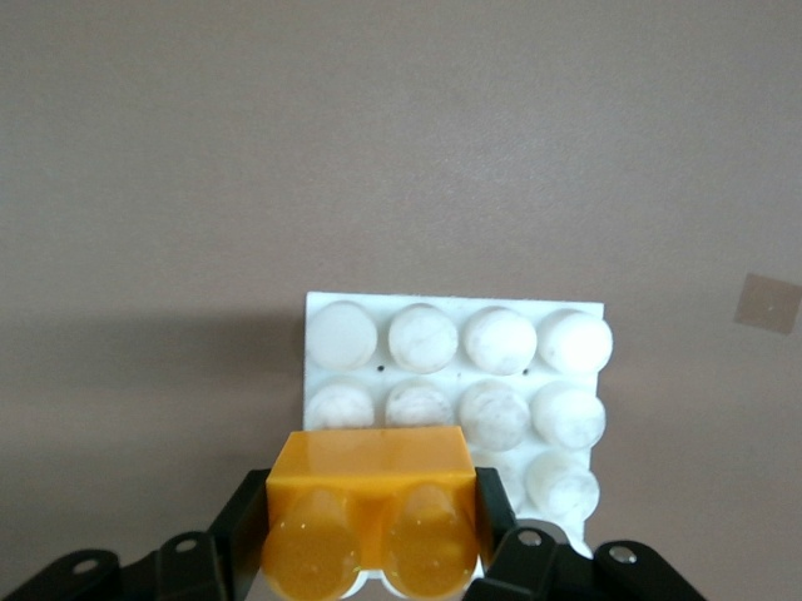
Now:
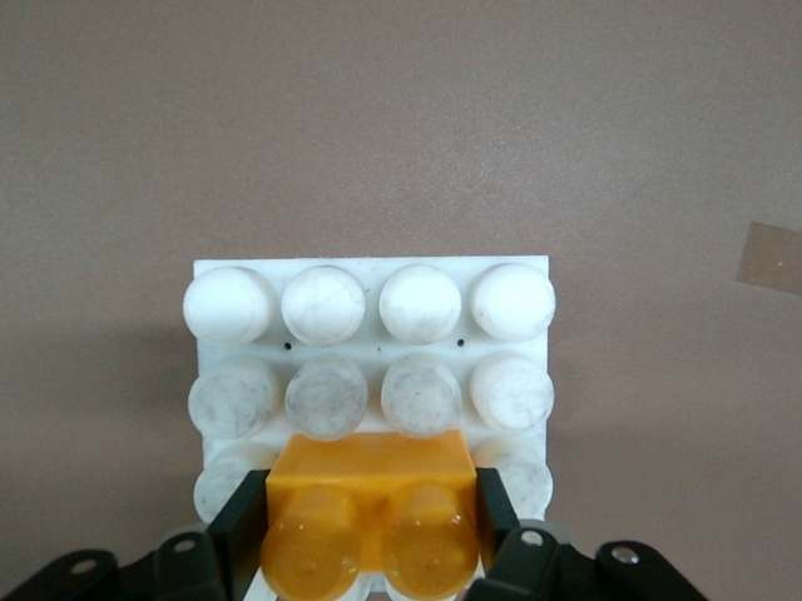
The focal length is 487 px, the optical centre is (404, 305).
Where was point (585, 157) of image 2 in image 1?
[634, 222]
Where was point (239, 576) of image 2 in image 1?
on the gripper
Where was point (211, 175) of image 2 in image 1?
[325, 222]
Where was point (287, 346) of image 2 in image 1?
[380, 368]
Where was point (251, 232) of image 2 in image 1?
[356, 271]
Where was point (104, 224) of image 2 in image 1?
[230, 259]
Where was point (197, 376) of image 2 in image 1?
[302, 390]
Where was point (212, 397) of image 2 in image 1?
[327, 413]
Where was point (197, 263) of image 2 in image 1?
[311, 293]
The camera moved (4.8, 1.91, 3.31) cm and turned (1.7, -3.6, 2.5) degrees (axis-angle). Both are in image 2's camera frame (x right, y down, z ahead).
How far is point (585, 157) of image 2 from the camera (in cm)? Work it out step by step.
In image 1: (634, 222)
Lens distortion: small
With the camera's turn undone = (634, 222) rotated by (-1.7, 3.6, -2.5) degrees = (668, 223)
Parallax in x = 668 - 585 = 83 px
Pixels from centre = 668 - 404 = 264 px
Depth = (focal length * move right - pixels from centre * move ahead) / parallax = (487 * 4.8 - 264 * 3.31) / 83 = (2337.6 - 873.84) / 83 = 1463.76 / 83 = 17.6 cm
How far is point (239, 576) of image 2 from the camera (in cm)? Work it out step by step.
In image 1: it moves with the camera, so can't triangulate
Depth ~ 12.6 cm
